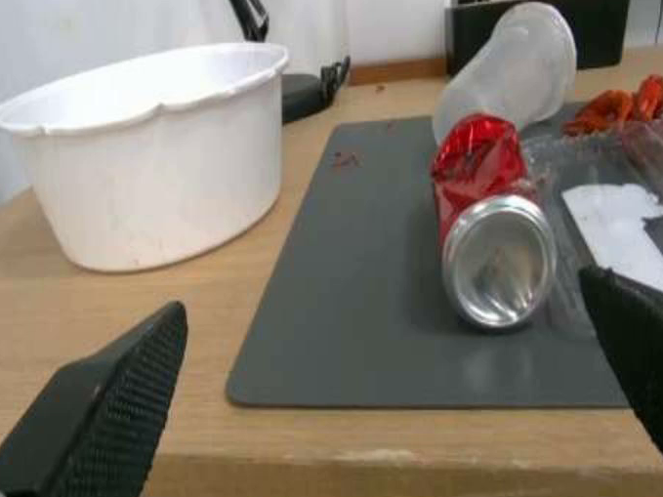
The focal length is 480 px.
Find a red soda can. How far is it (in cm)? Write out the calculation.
Location: (487, 214)
Endpoints: (438, 226), (544, 215)
Size in pixels = √((544 - 438)² + (226 - 215)²) = 107 px
Physical size ≈ 5.0 cm
Depth = focal length × physical size / size in pixels = 480 × 5.0 / 107 = 22.4 cm
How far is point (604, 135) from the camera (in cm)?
38.8
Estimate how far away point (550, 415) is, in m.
0.202
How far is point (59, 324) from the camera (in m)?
0.315
